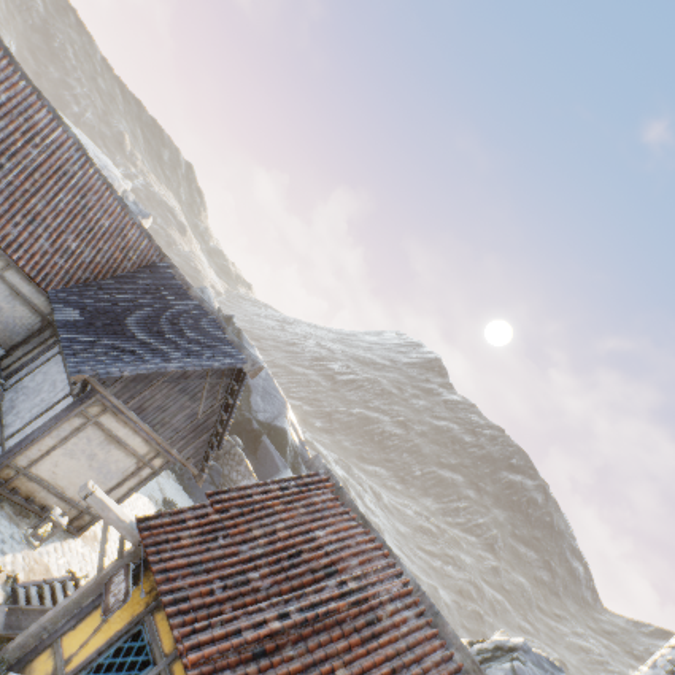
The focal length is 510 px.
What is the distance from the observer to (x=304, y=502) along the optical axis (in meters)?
9.34

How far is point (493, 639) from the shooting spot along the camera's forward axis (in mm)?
14060

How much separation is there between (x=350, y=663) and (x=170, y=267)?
1343 centimetres

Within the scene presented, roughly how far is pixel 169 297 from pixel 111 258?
2.45 meters

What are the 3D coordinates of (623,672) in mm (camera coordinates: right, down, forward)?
(41755, 49184, 73372)

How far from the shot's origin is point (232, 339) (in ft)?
42.9

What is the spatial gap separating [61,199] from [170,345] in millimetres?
5708

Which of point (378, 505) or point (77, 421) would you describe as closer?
point (77, 421)

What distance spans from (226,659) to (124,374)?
6240mm

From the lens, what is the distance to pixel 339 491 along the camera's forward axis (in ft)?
32.4

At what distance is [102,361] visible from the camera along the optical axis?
10882mm

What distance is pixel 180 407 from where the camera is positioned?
40.6 ft

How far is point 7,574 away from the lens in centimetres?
918

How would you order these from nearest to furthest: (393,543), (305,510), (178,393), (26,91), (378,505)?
(305,510) < (178,393) < (26,91) < (393,543) < (378,505)

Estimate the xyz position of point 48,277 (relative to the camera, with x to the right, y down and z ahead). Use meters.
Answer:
(-7.62, -1.56, 13.35)

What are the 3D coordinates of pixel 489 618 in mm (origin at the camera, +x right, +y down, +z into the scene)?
(19009, 35298, 62780)

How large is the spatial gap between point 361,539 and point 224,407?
5620mm

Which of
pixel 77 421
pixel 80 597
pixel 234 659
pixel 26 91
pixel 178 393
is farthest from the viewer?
pixel 26 91

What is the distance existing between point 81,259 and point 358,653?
494 inches

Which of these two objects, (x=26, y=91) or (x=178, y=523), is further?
(x=26, y=91)

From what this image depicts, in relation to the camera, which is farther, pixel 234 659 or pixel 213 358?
pixel 213 358

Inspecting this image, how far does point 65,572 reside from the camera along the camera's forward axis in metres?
11.0

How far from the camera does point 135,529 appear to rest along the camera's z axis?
7888mm
